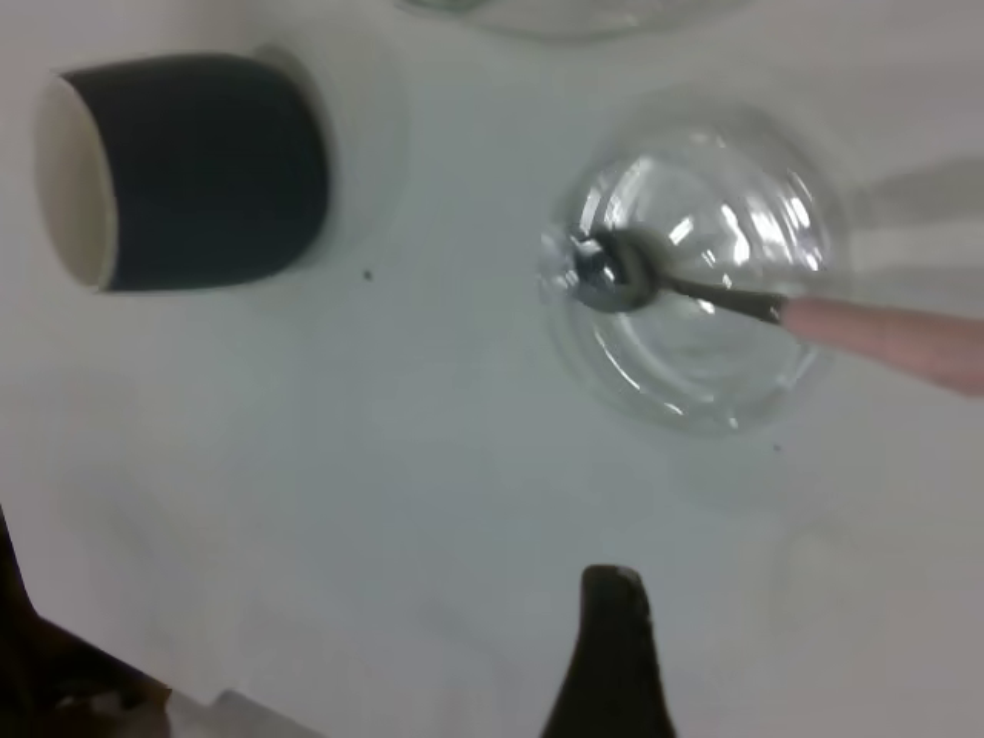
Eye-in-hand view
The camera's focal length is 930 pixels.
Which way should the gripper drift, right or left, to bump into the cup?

left

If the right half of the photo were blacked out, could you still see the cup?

yes

